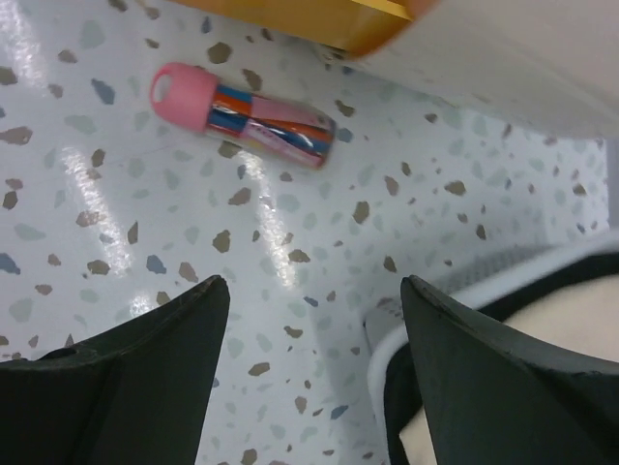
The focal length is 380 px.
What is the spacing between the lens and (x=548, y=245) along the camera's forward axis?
42.9cm

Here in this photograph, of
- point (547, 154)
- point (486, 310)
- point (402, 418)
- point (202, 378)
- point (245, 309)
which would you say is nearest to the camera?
point (202, 378)

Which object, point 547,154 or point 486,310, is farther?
point 547,154

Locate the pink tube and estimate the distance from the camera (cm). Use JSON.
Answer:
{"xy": [247, 114], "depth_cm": 26.8}

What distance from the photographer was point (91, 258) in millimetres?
296

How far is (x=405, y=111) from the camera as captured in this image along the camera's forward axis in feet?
1.130

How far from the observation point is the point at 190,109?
257mm

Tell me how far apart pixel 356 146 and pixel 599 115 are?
0.179m

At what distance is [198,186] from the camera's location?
30.7 centimetres

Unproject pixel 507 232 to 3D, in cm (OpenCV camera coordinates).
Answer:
(20.5, -0.6, 40.8)

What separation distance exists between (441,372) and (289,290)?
0.252 meters

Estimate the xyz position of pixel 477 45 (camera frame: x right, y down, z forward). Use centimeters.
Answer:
(6.8, -8.2, 16.0)

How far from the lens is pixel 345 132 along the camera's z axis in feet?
1.090

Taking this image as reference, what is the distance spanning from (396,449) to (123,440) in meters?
0.242

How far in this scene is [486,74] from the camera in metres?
0.182

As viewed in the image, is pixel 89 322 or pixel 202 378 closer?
pixel 202 378

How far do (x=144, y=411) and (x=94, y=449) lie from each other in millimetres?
14

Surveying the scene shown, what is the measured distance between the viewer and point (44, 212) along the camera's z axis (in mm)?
280
